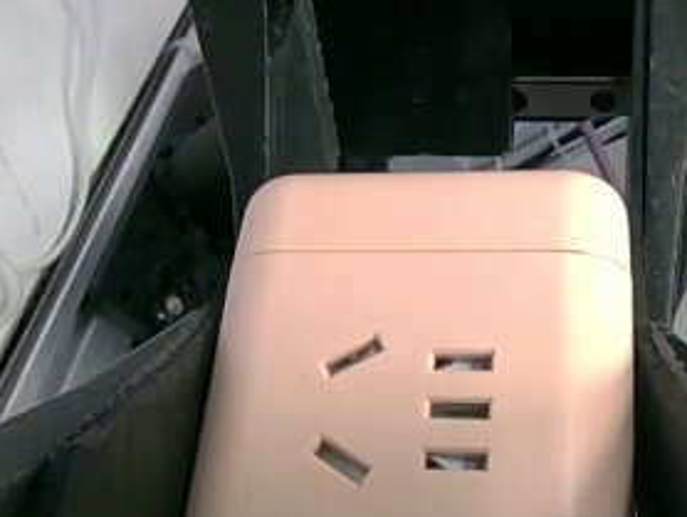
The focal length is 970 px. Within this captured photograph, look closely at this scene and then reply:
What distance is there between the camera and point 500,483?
11.4cm

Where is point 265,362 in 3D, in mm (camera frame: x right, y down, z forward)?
(-10, 13, 129)

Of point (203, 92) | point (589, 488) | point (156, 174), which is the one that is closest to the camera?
point (589, 488)

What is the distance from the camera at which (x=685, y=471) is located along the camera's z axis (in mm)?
105

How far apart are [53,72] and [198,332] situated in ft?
1.365

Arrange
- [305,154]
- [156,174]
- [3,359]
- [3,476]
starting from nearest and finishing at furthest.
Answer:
[3,476], [305,154], [3,359], [156,174]

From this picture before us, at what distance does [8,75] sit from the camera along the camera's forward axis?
0.494m

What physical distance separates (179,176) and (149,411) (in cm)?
40.7

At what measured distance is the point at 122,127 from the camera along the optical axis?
1.786 feet

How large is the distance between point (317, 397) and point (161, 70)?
488 millimetres

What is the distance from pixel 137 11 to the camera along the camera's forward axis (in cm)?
59.5

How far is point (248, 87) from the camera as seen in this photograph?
0.547 ft

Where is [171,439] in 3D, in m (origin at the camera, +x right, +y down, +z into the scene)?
(-0.020, 0.022, 0.121)

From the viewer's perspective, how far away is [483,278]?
5.01 inches

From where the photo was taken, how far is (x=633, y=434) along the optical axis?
0.120m

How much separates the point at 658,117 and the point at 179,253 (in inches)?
15.11

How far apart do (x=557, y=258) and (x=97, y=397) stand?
0.059m

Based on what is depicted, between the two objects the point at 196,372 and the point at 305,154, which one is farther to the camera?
the point at 305,154

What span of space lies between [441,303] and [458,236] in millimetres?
10

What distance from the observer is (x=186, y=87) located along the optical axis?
0.580m

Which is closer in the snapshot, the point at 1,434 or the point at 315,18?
the point at 1,434

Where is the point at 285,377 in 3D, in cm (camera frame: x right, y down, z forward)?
(-0.7, 1.5, 12.7)

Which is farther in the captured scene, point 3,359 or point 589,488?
point 3,359
